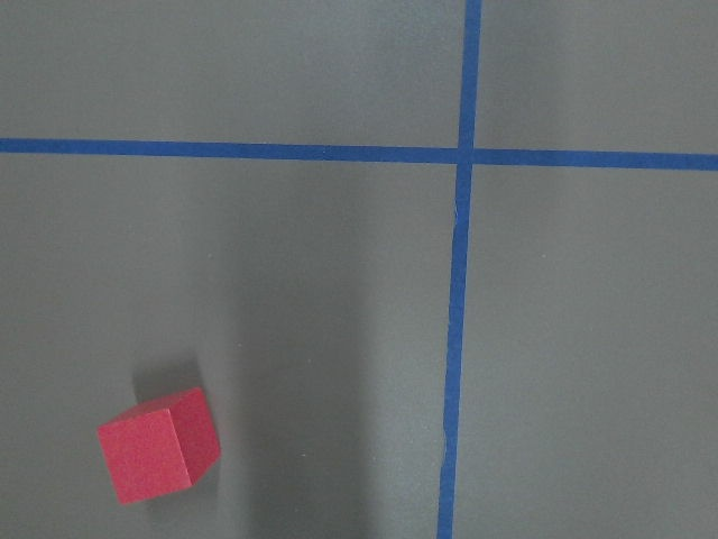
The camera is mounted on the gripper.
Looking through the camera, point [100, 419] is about 37.3 cm away.
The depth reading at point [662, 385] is 34.0 cm.
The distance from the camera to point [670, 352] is 33.8 cm.
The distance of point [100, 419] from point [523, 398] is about 29.9 cm.
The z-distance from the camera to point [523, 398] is 34.8 cm.
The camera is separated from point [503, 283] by 34.5 cm.
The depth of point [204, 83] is 35.3 cm.
